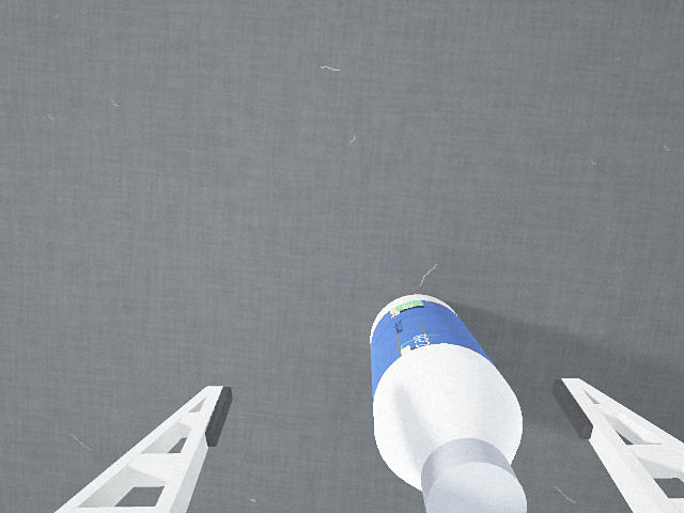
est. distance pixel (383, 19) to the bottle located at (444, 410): 21.5 centimetres
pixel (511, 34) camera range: 25.3 centimetres
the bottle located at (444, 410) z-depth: 15.7 centimetres
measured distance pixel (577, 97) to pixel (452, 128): 7.3 centimetres
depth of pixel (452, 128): 26.2 centimetres
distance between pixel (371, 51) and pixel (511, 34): 8.0 centimetres
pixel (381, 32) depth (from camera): 25.6 centimetres
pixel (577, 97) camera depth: 25.7 centimetres
